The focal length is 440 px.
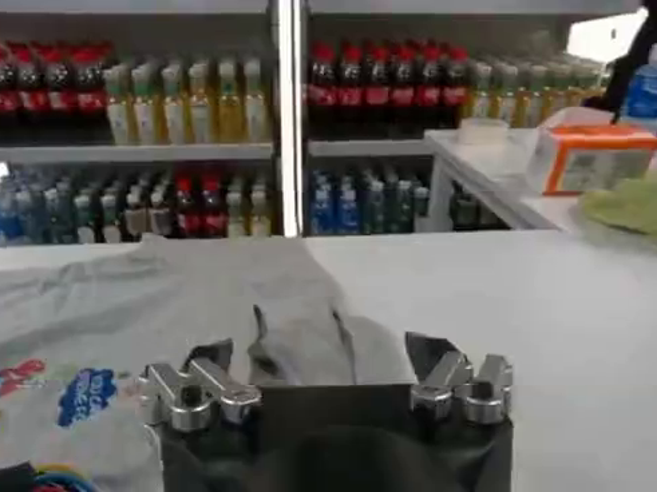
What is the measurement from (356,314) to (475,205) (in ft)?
3.459

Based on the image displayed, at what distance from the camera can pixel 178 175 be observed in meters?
1.339

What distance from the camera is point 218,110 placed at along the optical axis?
1180 millimetres

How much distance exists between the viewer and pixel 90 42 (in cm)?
129.6

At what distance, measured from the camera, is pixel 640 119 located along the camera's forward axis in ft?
2.509

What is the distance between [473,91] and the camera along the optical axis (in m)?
1.216

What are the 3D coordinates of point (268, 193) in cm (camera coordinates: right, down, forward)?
(-18.1, -15.7, 132.2)

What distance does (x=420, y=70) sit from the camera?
1.193m

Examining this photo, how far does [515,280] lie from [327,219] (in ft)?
2.825

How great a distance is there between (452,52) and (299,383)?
1173mm

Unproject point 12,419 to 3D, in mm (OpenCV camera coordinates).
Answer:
(-203, 111, 272)

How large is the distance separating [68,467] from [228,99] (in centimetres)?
105.7

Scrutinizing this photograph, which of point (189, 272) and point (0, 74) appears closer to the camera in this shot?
point (189, 272)

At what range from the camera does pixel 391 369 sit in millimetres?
328

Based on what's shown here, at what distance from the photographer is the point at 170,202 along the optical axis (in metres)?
1.252

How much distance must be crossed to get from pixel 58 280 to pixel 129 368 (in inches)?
6.72

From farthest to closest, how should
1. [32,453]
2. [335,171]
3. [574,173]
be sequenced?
[335,171]
[574,173]
[32,453]

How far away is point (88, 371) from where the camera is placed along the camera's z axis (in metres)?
0.314

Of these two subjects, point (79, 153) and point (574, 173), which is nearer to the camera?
point (574, 173)

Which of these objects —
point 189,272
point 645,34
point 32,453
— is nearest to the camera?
point 32,453

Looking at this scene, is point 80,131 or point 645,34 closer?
point 645,34

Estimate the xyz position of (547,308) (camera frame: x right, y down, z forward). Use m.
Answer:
(0.203, 0.058, 0.415)

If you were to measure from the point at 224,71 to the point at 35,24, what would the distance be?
0.673 metres
